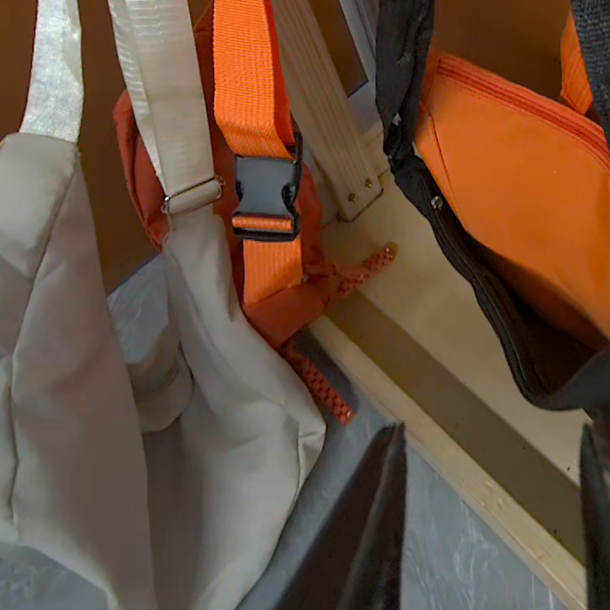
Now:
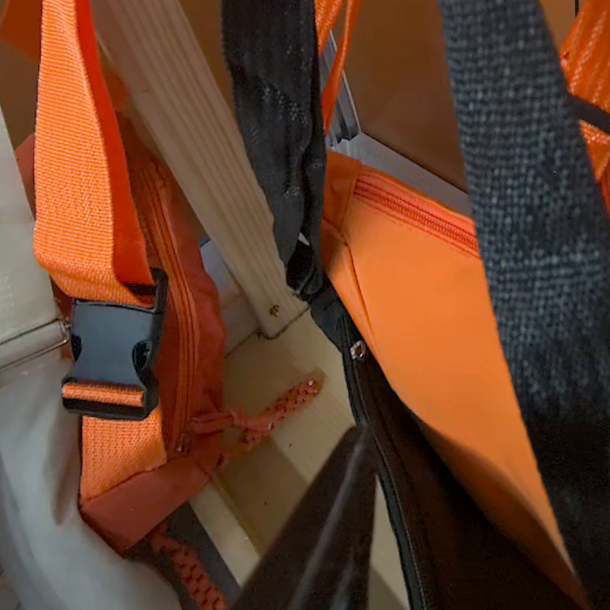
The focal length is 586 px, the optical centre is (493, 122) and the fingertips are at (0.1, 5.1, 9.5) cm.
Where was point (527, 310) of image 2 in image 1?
[601, 50]
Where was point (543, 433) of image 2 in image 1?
out of view
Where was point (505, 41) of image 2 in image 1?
out of view
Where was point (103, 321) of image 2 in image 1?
[258, 170]
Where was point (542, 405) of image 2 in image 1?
[608, 104]
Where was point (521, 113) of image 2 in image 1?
out of view
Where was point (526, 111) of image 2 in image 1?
out of view
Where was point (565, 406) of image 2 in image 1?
out of view
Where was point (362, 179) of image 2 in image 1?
[444, 62]
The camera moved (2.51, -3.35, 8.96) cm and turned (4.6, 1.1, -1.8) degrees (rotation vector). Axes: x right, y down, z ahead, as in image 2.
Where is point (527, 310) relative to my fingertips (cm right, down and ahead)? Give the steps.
In image 1: (601, 50)
Lens distortion: small, but non-square pixels can throw off triangulation
Depth ≈ 9.3 cm
Right of the camera ≈ 0.5 cm
Down from the camera ≈ 2.8 cm
Offset = (right, down, depth) - fingertips = (0.5, 2.8, 9.3) - (0.1, 5.1, 9.5) = (0.4, -2.3, -0.2) cm
Would closing now pinch that exact spot? no
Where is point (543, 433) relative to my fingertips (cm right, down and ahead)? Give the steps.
In image 1: out of view, so can't triangulate
Depth ≈ 9.7 cm
Right of the camera ≈ 0.8 cm
Down from the camera ≈ 4.8 cm
Offset = (right, down, depth) - fingertips = (0.8, 4.8, 9.7) - (0.1, 5.1, 9.5) = (0.7, -0.3, 0.2) cm
Would closing now pinch that exact spot? yes
